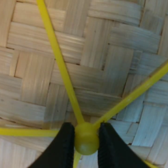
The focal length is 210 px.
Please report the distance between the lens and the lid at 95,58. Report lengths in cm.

The depth of the lid at 95,58 is 12.0 cm.

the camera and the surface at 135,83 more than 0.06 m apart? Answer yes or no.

Yes

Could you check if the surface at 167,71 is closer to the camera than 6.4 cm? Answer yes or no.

No

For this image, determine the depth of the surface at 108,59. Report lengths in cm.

In this image, the depth of the surface at 108,59 is roughly 12.1 cm.

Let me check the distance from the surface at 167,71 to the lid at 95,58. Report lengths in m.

The lid at 95,58 lies at a distance from the surface at 167,71 of about 0.043 m.

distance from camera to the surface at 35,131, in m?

The camera is separated from the surface at 35,131 by 0.126 m.

